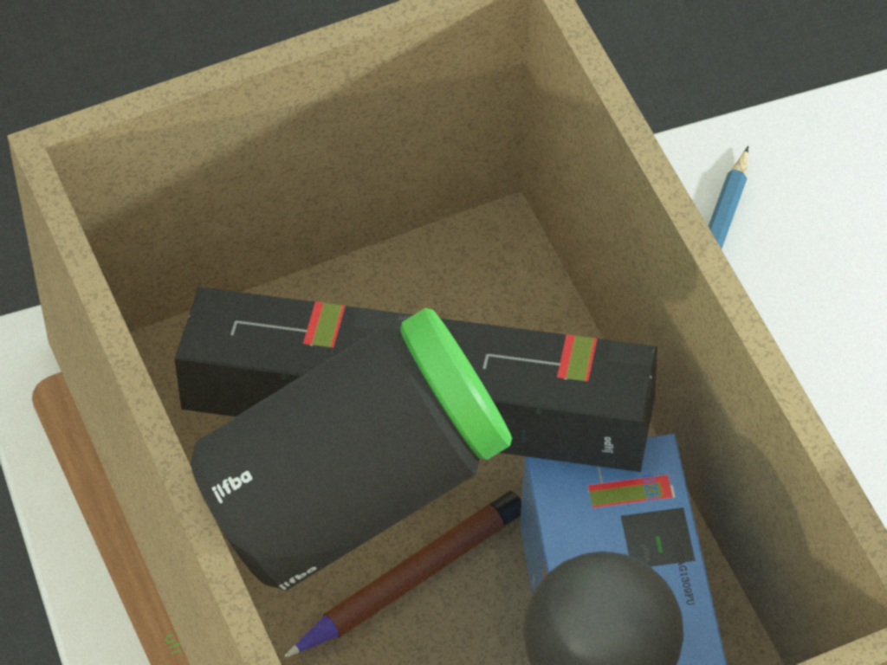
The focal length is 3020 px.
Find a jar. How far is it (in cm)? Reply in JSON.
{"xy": [347, 450], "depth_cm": 121.0}
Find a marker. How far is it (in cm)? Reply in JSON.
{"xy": [412, 571], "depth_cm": 138.5}
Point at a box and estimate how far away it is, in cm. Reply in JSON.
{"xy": [514, 367], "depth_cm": 133.4}
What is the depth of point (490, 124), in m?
1.455
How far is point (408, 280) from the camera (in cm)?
148.5
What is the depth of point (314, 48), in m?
1.352
